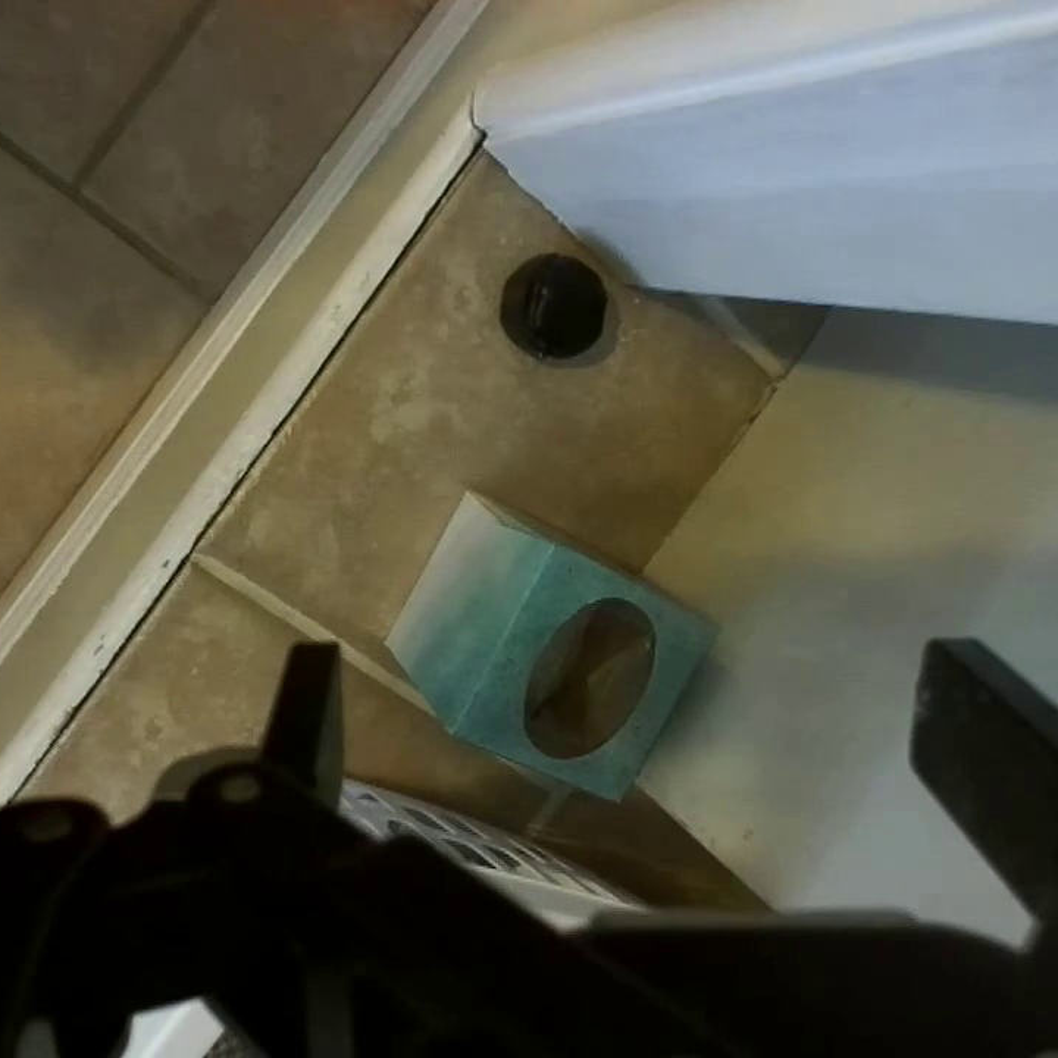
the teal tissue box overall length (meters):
0.161
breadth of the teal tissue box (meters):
0.110
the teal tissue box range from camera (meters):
0.544
